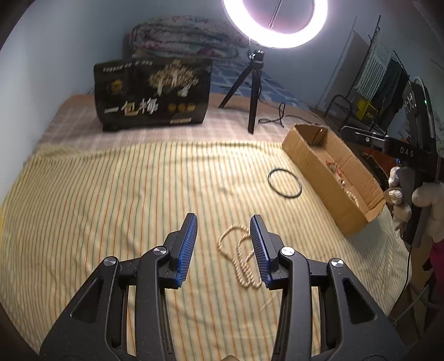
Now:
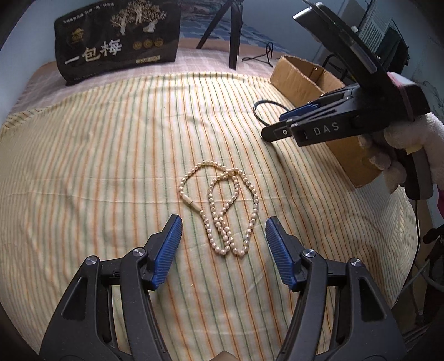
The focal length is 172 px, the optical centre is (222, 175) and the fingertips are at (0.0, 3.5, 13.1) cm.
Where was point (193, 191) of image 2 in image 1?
[227, 246]
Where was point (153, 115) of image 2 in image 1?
[193, 183]
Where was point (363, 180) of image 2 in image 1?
[351, 231]
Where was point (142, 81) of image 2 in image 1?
[179, 146]
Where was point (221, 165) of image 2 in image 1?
[245, 228]
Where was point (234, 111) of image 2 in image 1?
[253, 181]
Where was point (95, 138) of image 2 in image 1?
[147, 198]
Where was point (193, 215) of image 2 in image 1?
[228, 262]
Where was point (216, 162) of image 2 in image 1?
[242, 226]
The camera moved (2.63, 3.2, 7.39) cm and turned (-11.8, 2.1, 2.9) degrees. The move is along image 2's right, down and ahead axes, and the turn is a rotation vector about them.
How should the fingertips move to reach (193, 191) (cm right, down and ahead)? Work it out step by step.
Same point in image 1: (227, 246)
Lens distortion: small
Without the rotation = (227, 246) rotated by (11.8, -2.1, -2.9) degrees = (223, 207)
Parallax in x = 223 − 193 = 30 px
Pixels from centre = 223 − 222 = 1 px
Depth = (focal length × move right − pixels from centre × move ahead) / parallax = (172 × 2.63 − 1 × 7.39) / 30 = (452.36 − 7.39) / 30 = 444.97 / 30 = 14.8 cm
Right of the camera = (x − centre x) × depth / focal length = (193 − 222) × 14.8 / 172 = -2.5 cm
Down from the camera = (y − centre y) × depth / focal length = (191 − 175) × 14.8 / 172 = 1.4 cm
From the fingertips = (right, down, depth) − fingertips = (-2.5, 1.4, 14.8) − (0.0, 3.5, 13.1) = (-2.5, -2.1, 1.7) cm
If I closed now, would that point be between the fingertips? no
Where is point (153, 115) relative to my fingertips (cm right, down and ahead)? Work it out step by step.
Same point in image 1: (193, 183)
Lens distortion: too large to triangulate
Depth ≈ 17.9 cm
Right of the camera ≈ -8.0 cm
Down from the camera ≈ -7.0 cm
From the fingertips = (right, down, depth) − fingertips = (-8.0, -7.0, 17.9) − (0.0, 3.5, 13.1) = (-8.0, -10.5, 4.8) cm
If I closed now, would that point be between the fingertips? no
